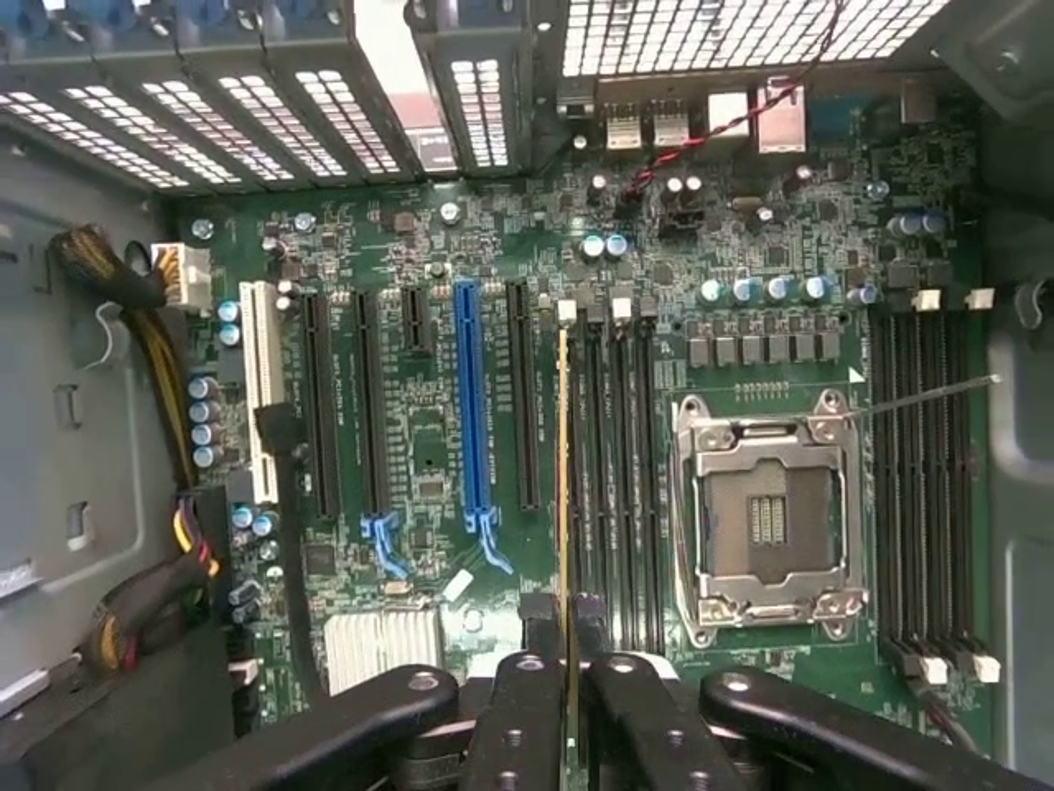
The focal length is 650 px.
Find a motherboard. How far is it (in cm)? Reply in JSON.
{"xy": [727, 312], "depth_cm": 26.0}
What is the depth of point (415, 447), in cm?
26.4
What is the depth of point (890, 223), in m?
0.26
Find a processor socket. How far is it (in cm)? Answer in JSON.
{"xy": [766, 510], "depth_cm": 26.1}
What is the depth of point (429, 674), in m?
0.10
